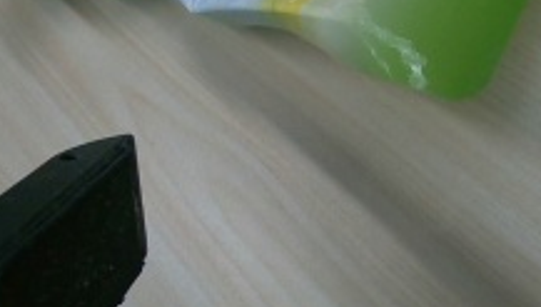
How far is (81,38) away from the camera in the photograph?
219mm

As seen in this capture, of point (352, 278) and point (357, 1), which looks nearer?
point (357, 1)

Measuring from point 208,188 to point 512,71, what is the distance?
10.1 centimetres

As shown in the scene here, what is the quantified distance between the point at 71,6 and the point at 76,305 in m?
0.177

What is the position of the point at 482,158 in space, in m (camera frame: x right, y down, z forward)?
(0.060, 0.002, 0.146)

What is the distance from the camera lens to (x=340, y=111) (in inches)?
6.59

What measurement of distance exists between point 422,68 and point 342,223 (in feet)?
0.220

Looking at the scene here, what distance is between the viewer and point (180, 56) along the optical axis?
0.198 metres

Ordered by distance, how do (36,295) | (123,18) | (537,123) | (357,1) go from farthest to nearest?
(123,18)
(537,123)
(357,1)
(36,295)

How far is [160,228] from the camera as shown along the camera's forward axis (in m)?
0.183

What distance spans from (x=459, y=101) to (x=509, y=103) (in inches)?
0.56

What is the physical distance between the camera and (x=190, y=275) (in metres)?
0.174

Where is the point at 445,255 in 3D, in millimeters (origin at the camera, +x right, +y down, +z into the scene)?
(48, 28, 144)

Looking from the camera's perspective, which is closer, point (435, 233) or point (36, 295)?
point (36, 295)

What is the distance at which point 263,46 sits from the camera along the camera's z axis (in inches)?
7.28

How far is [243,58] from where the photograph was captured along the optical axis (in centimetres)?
18.7

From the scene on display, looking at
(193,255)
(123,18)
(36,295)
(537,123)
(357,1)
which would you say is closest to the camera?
(36,295)

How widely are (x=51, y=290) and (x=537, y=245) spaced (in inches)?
4.55

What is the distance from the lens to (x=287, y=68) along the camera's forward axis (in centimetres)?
17.9

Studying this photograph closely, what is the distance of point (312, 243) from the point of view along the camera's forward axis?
16.1 cm

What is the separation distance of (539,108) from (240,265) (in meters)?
0.099

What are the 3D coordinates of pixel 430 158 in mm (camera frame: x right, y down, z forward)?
(46, 2, 152)

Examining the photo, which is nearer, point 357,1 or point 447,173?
point 357,1
